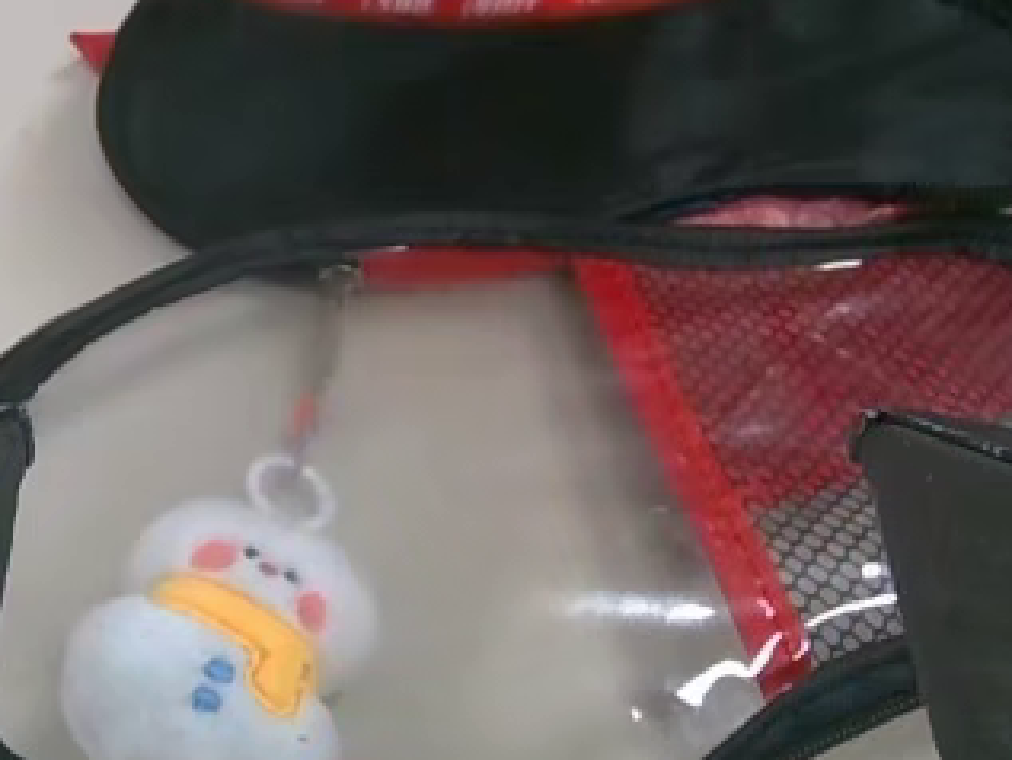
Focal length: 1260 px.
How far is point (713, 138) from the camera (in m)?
0.32
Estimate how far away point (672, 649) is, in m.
0.23
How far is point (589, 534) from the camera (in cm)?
25.4
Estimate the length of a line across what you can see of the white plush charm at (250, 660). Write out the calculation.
Physical size ≈ 6.0 cm
Edges: (63, 714), (373, 625)
Size in pixels = √((373 − 63)² + (714 − 625)²) = 323 px
